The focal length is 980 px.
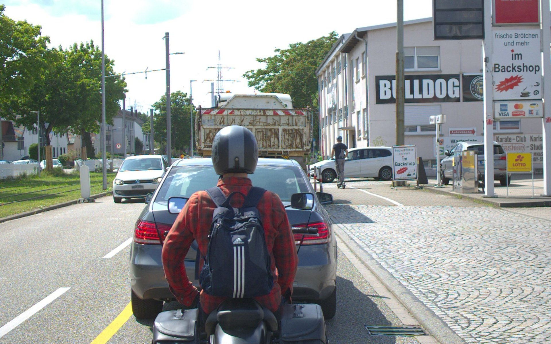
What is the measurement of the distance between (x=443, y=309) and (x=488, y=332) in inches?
50.9

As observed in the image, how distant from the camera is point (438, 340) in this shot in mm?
8167

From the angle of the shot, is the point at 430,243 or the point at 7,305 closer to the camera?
the point at 7,305

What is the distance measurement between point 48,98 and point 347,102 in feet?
73.8

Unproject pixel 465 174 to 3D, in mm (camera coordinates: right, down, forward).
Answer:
(6724, 192, 34379)

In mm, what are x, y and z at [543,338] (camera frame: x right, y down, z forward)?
(2157, 1346, 7849)

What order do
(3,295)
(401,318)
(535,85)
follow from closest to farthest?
1. (401,318)
2. (3,295)
3. (535,85)

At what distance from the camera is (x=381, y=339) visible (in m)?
8.17

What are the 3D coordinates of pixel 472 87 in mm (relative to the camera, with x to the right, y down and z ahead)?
(10031, -4056, 49577)

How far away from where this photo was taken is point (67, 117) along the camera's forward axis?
7360 cm

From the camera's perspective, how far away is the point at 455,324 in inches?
339

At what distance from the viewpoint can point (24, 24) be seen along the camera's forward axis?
58.9 metres

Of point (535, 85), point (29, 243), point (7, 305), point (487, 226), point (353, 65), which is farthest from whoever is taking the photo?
point (353, 65)

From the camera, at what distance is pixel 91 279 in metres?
11.7

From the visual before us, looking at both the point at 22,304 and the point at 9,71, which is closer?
the point at 22,304

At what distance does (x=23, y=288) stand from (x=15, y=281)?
67 centimetres

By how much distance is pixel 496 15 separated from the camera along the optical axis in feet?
83.5

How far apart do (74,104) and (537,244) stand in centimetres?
6374

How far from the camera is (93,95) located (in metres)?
74.5

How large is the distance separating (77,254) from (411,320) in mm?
6995

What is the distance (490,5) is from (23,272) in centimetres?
1637

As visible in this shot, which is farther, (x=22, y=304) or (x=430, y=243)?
(x=430, y=243)

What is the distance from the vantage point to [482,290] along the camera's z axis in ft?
34.2
